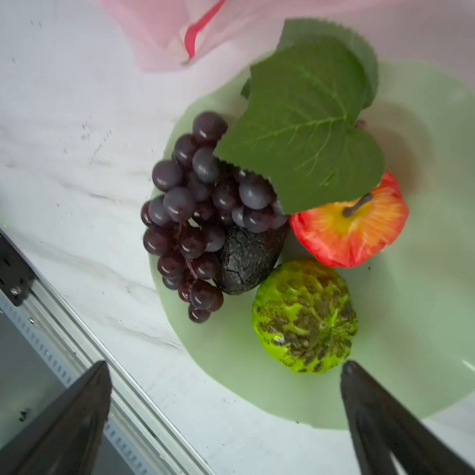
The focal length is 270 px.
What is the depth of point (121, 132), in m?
0.27
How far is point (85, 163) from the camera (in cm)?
29.7
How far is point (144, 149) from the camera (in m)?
0.26
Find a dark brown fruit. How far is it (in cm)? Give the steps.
Location: (248, 259)
Edges: (223, 244), (275, 264)
Apparent span = √((275 - 223)² + (264 - 244)²) = 56 px
Physical span ≈ 4.0 cm
Depth = focal length × physical span / apparent span = 270 × 4.0 / 56 = 19.3 cm
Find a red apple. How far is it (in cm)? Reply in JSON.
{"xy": [351, 234], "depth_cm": 14.5}
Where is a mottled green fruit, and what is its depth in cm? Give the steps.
Location: (305, 317)
Edges: (255, 332), (351, 302)
Apparent span = √((351 - 255)² + (332 - 302)²) = 101 px
Physical span ≈ 6.6 cm
Depth = focal length × physical span / apparent span = 270 × 6.6 / 101 = 17.6 cm
